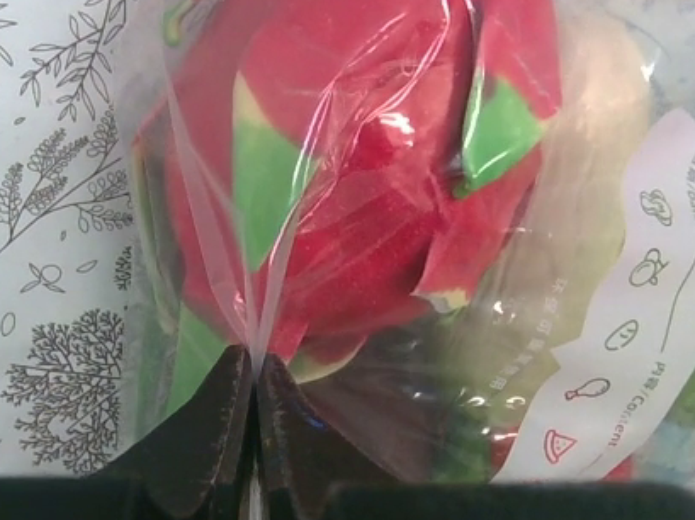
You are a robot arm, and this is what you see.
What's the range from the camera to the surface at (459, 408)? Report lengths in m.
It's 0.173 m away.

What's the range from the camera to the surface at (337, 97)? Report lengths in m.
It's 0.128 m away.

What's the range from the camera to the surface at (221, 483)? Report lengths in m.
It's 0.074 m away.

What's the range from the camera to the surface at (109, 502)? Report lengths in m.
It's 0.031 m away.

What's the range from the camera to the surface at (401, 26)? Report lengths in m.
It's 0.131 m away.

